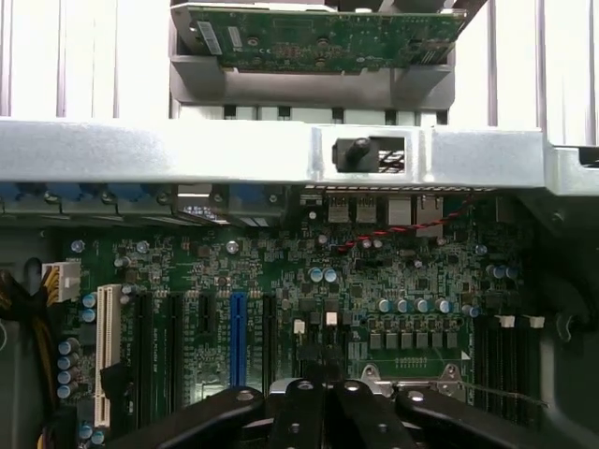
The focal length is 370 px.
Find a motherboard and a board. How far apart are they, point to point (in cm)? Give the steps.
Motherboard: at (204, 309), depth ≈ 23.4 cm
Board: at (248, 39), depth ≈ 21.2 cm
Gap across the image ≈ 16.3 cm
Depth gap = 23.4 - 21.2 = 2.2 cm
Total distance = √(gap across the image² + depth gap²) = √(16.3² + 2.2²) = 16.4 cm
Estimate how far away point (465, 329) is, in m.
0.251
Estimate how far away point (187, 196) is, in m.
0.139
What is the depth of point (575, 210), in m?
0.174
